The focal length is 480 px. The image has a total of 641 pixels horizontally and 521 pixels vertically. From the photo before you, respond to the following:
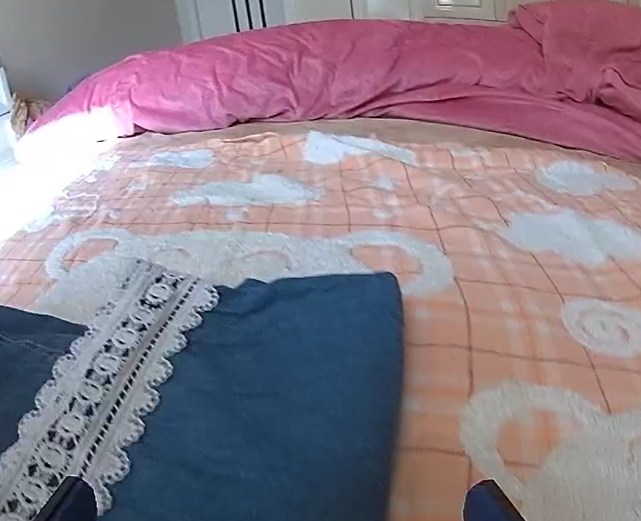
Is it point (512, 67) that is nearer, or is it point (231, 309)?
point (231, 309)

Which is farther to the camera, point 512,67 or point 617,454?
point 512,67

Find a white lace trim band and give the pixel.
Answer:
[99,404]

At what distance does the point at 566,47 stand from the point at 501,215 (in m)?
0.580

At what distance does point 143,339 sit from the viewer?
0.788 feet

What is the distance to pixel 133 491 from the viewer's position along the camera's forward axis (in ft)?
0.559

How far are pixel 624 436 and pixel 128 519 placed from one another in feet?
0.756

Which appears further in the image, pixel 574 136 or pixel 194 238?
pixel 574 136

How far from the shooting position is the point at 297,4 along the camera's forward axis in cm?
252.9

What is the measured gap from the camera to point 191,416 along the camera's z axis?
0.205m

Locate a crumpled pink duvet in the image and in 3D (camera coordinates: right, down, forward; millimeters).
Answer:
[439,70], at (217, -350, 801)

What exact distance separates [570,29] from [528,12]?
0.143 meters

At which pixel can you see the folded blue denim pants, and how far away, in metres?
(223, 465), 0.182 metres

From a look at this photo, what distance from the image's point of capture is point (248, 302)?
0.271 m

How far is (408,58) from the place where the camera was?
32.50 inches

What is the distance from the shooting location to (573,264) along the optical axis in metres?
0.344

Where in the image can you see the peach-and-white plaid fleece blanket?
(632, 433)

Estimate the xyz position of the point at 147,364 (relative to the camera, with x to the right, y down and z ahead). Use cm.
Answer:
(-8.8, 5.1, 22.7)

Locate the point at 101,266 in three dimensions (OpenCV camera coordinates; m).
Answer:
(-0.197, -0.001, 0.401)

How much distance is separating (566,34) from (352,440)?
919 mm

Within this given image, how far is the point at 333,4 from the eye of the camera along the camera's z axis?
8.163 ft
